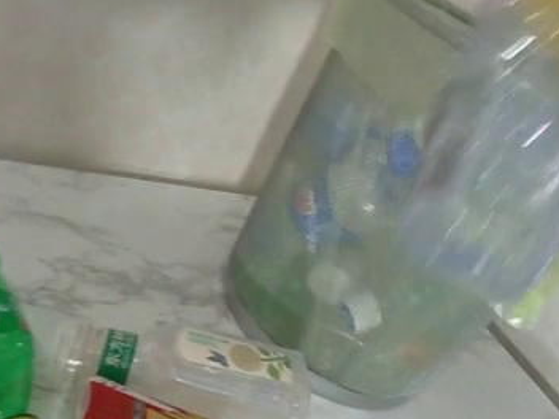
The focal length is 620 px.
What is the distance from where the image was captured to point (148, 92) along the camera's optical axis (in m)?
0.583

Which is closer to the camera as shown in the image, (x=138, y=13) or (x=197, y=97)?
(x=138, y=13)

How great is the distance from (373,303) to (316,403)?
0.100 metres

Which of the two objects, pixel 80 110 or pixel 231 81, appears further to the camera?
pixel 231 81

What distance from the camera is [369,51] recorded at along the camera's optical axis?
415 mm

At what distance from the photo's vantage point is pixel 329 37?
485 millimetres

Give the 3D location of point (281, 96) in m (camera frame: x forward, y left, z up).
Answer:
(0.667, -0.002, 0.121)

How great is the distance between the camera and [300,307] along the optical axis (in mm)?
473

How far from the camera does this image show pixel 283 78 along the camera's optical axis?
2.143ft

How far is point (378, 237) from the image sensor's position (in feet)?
1.403

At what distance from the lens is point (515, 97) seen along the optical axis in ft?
0.690

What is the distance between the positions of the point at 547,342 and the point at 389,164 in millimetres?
458

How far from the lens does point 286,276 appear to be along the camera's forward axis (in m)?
0.478

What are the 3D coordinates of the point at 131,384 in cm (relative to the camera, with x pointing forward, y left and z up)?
(36.6, 8.9, -10.5)

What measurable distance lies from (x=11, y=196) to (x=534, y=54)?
0.428 m

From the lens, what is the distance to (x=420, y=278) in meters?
0.429

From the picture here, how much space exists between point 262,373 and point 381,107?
7.32 inches

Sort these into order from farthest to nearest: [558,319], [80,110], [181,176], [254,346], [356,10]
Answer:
[558,319]
[181,176]
[80,110]
[356,10]
[254,346]

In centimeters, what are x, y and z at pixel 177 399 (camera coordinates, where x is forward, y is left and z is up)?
(35.5, 5.9, -11.0)

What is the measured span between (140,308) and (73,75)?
214 millimetres

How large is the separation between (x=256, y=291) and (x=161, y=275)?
0.273ft

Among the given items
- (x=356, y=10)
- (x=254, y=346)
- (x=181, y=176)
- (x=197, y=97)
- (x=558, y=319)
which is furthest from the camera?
(x=558, y=319)
